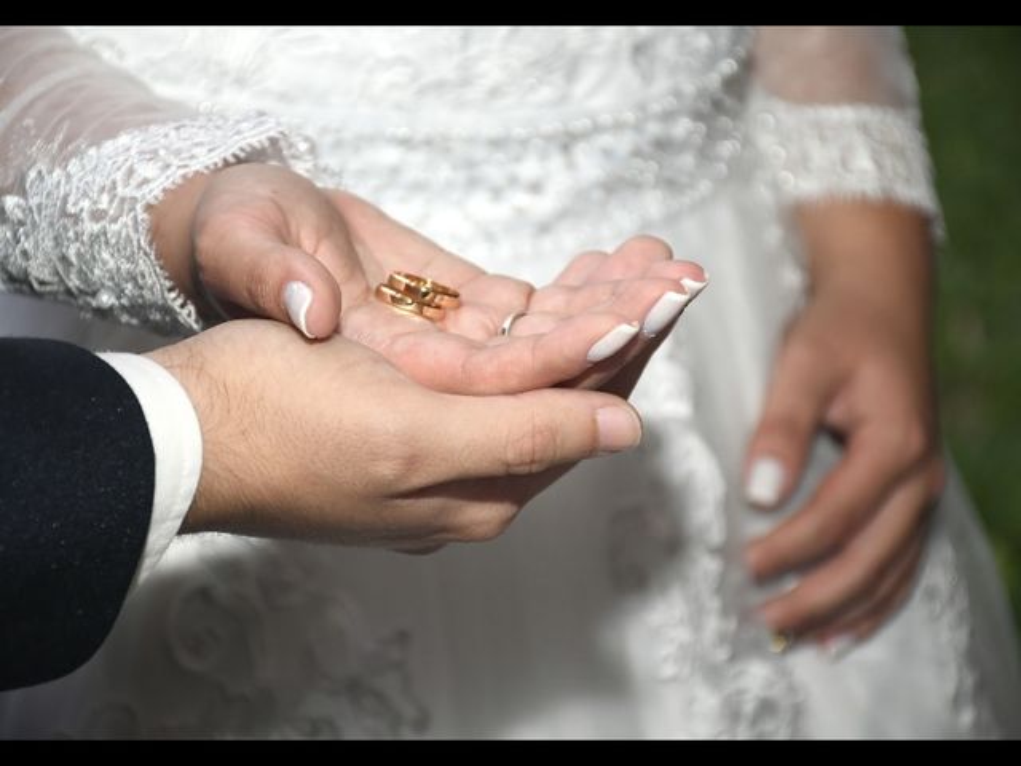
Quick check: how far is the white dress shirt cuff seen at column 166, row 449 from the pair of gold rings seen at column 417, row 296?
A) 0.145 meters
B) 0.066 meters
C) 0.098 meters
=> C) 0.098 meters
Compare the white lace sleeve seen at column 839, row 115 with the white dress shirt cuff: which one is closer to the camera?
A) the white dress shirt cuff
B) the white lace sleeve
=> A) the white dress shirt cuff
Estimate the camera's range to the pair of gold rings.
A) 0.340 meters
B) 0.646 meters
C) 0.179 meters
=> B) 0.646 meters
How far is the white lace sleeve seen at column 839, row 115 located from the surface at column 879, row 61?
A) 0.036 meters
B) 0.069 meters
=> A) 0.036 meters
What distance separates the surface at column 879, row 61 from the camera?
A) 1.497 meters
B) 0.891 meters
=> B) 0.891 meters
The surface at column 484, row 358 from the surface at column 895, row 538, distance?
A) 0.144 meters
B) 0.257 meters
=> B) 0.257 meters
